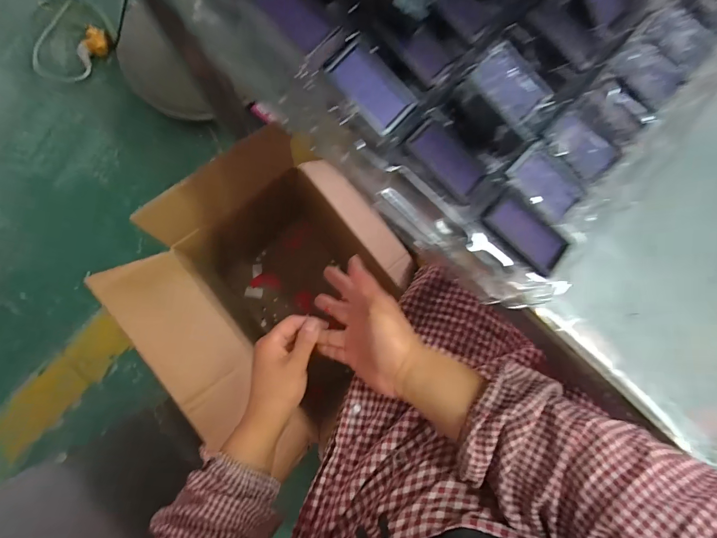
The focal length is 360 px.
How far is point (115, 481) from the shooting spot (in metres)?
0.554

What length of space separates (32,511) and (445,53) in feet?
2.113

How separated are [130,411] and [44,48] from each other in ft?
3.529

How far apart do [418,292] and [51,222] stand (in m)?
1.144

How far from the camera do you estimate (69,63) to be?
3.462 ft

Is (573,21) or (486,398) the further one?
(486,398)

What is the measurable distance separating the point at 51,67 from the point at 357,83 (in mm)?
1337

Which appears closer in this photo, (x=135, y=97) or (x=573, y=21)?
(x=573, y=21)

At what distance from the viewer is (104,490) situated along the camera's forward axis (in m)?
0.530

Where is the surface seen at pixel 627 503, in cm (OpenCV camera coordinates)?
(14.9, 13.0, 20.1)

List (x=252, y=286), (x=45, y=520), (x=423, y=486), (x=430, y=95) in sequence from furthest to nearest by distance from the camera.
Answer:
(x=252, y=286) → (x=45, y=520) → (x=423, y=486) → (x=430, y=95)

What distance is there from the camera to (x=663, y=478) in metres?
0.207

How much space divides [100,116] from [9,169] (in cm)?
30.0

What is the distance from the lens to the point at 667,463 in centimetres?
21.6

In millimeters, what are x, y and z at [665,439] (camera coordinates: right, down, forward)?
(210, 117, 248)

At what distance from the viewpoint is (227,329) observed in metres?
0.576

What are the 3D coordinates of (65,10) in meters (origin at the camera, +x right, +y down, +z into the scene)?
(-0.870, -0.769, 1.075)

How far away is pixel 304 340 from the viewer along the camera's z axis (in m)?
0.408

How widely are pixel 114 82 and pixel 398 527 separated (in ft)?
4.264

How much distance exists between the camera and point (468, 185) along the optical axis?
7.24 inches

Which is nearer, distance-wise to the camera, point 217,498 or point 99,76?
point 217,498

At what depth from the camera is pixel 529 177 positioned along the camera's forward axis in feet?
0.667

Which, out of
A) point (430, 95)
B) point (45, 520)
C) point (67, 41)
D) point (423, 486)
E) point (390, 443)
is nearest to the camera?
point (430, 95)
